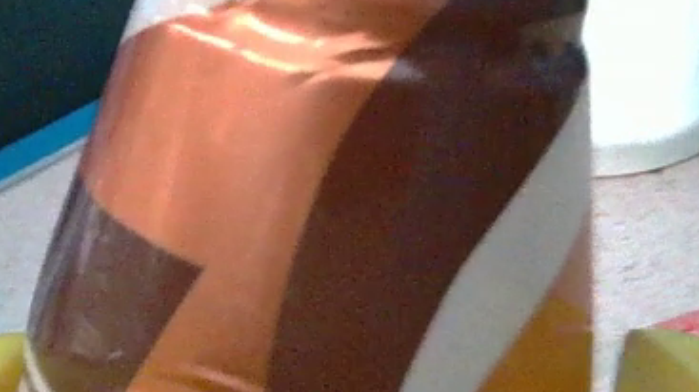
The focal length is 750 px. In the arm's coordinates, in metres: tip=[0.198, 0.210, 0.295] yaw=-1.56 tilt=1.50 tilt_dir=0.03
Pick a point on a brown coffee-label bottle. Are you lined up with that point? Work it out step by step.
Brown coffee-label bottle: pixel (309, 332)
Where the gripper would land if lowered straight down: (333, 369)
Offset right in the picture: about 0.006 m (measured parallel to the ground, though from here the point appears left of the landing spot)
Offset up in the picture: about -0.023 m (measured parallel to the ground, though from here the point appears above the landing spot)
Picture right, in the arm's axes = (cos(yaw), sin(yaw)) = (cos(-1.56), sin(-1.56)) = (0.011, -1.000)
Picture up, in the arm's axes = (-sin(yaw), cos(yaw)) = (1.000, 0.011)
Move = offset right * picture right + offset up * picture up = 0.006 * (0.011, -1.000) + (-0.023) * (1.000, 0.011) = (-0.023, -0.006) m
New position = tip + move = (0.198, 0.210) + (-0.023, -0.006) = (0.175, 0.204) m
Length of the move = sqrt((-0.023)^2 + (-0.006)^2) = 0.024 m
Lined up (within 0.02 m)? 0.024 >= 0.02, so no
